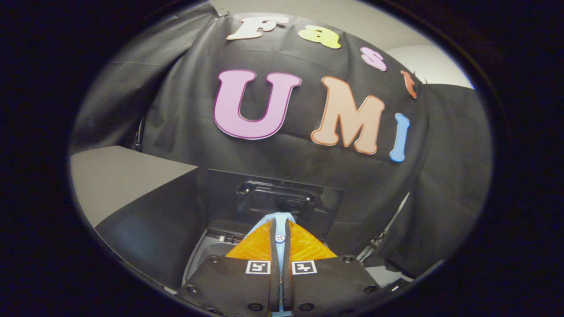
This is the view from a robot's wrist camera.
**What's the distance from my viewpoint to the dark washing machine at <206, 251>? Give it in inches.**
Looks like 11.1 in.

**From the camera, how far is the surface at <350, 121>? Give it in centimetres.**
It's about 49.3 cm away.

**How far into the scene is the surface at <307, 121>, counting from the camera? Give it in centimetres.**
About 48.1 cm from the camera.

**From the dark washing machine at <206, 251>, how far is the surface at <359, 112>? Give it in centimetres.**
Around 75.4 cm.

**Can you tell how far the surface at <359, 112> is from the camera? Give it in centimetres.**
48.9 cm.

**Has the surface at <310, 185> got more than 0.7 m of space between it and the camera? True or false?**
false

